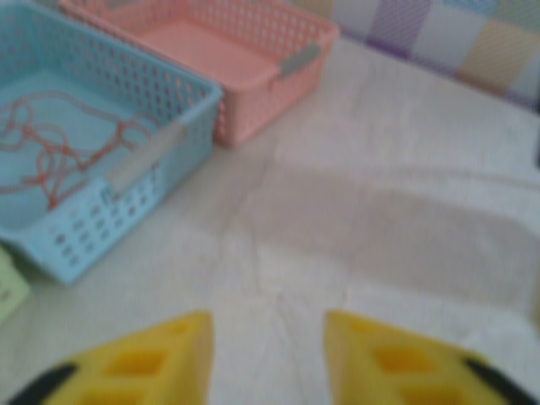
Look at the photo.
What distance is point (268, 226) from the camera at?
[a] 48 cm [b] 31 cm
[b]
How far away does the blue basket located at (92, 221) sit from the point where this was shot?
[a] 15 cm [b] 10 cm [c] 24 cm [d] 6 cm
[c]
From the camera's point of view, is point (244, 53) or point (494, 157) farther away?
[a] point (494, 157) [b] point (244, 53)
[b]
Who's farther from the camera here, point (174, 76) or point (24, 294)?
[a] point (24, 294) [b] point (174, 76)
[b]
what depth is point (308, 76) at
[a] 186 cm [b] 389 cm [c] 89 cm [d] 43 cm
[d]
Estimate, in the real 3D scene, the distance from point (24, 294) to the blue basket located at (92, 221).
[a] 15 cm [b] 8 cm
[b]
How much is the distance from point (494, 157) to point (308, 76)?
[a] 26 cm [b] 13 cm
[a]
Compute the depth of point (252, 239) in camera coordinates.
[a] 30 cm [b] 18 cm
[a]
